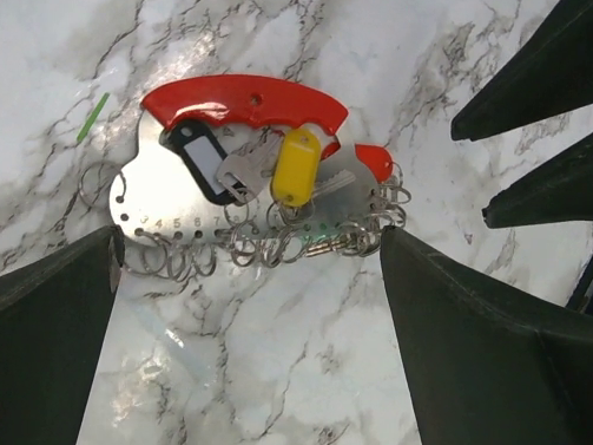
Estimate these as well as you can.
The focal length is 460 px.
[request] For a viewer looking at a mirror reflection of this photo, which item sits on the left-hand side, the black-tagged key @ (198, 152) or the yellow-tagged key @ (296, 164)?
[reply] the yellow-tagged key
[request] If the image were rotated 180 degrees, which side of the yellow-tagged key @ (296, 164) would the black-tagged key @ (198, 152) be on, right or left?
[reply] right
